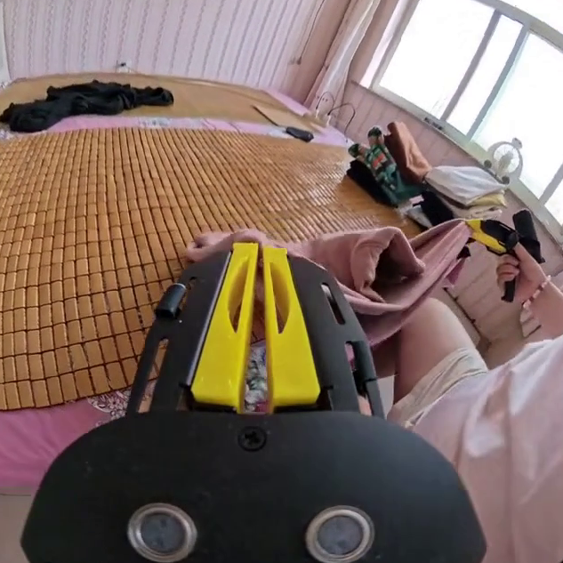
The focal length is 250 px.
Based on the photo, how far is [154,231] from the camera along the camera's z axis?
0.513 metres

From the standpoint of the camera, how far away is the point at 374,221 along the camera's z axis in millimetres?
927

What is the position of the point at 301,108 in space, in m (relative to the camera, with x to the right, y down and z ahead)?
(0.177, -1.330, 1.658)

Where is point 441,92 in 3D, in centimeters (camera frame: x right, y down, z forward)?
(140.6, -150.1, 147.7)

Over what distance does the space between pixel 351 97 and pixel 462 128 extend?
1.054 metres

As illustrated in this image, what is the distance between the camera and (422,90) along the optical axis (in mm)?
1580

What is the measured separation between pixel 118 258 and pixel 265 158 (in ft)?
2.329

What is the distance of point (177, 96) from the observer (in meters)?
1.080

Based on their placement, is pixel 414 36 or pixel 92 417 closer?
pixel 92 417

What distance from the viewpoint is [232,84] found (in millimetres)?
1559

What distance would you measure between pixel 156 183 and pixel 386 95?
2.230m

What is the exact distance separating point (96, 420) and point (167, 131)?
3.195 ft

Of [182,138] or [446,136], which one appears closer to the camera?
[182,138]

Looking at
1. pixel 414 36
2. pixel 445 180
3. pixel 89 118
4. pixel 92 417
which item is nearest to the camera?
pixel 92 417

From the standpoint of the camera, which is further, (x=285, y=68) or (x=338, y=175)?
(x=285, y=68)

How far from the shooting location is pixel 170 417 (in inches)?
2.10

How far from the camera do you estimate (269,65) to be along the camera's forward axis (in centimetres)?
163.6

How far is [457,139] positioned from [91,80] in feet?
8.814

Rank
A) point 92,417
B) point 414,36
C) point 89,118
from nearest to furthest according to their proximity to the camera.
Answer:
1. point 92,417
2. point 89,118
3. point 414,36

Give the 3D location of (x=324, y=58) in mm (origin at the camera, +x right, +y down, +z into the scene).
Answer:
(461, -2084, 1762)

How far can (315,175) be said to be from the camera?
979 mm

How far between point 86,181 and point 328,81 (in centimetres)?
221.8

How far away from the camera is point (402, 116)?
5.540 feet
